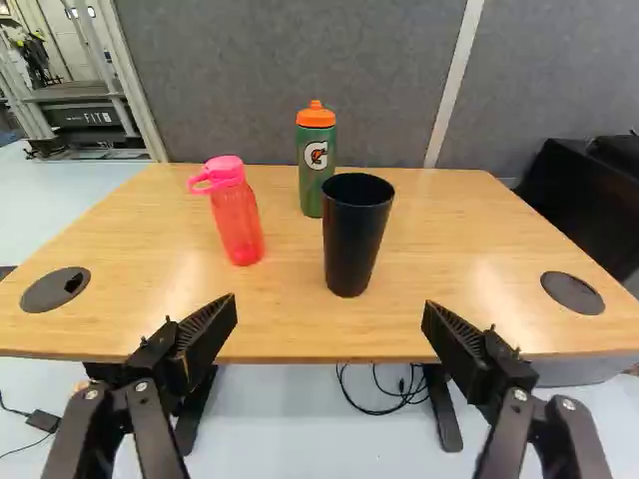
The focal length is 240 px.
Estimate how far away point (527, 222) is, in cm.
55.2
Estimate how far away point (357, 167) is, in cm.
79.3
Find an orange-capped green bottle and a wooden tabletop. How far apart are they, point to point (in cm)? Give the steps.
Orange-capped green bottle: at (314, 175), depth ≈ 46.9 cm
Wooden tabletop: at (140, 240), depth ≈ 46.3 cm
Offset across the image ≈ 36.5 cm
Depth offset = 46.9 - 46.3 = 0.6 cm
Total distance = sqrt(offset across the image^2 + depth offset^2) = sqrt(36.5^2 + 0.6^2) = 36.5 cm
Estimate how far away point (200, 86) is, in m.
0.64
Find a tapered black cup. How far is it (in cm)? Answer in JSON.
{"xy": [353, 240], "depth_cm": 29.2}
